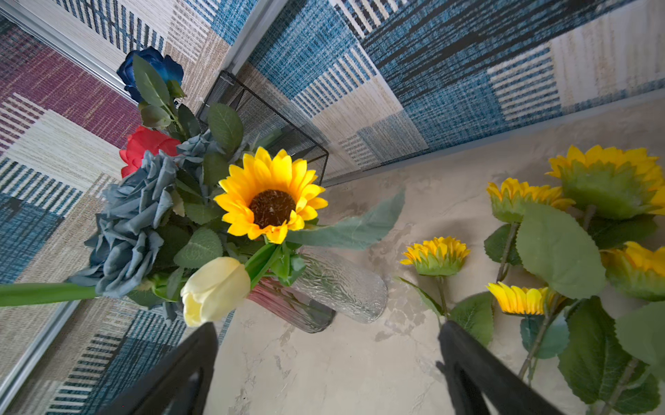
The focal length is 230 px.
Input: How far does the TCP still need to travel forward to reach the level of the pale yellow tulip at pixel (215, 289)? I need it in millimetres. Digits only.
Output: 41
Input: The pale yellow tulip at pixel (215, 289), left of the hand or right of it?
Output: left
